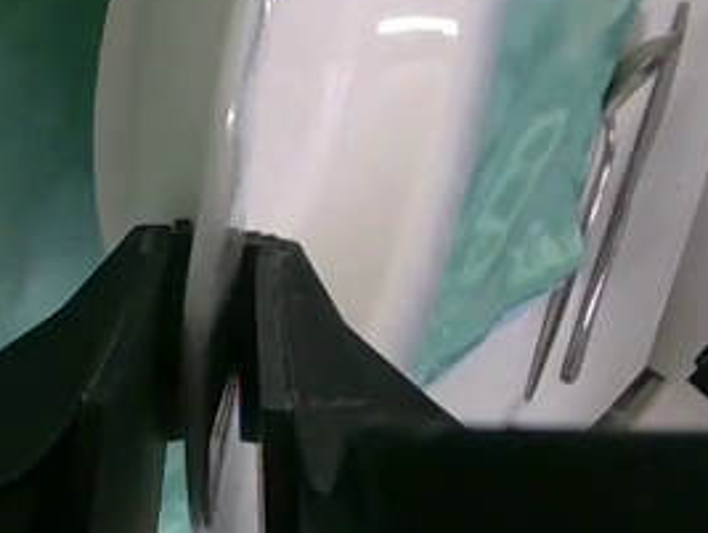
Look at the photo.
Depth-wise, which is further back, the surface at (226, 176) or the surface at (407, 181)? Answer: The surface at (407, 181)
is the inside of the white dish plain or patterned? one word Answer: Plain
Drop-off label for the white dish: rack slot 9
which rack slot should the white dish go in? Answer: The white dish should go in rack slot 9.
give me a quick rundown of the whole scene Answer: Black gripper jaws are closed on the rim of a glossy white dish. Crumpled teal material and two metal utensils are off to the right, on a white surface. More green shows along the left side.
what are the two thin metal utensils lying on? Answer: A white surface
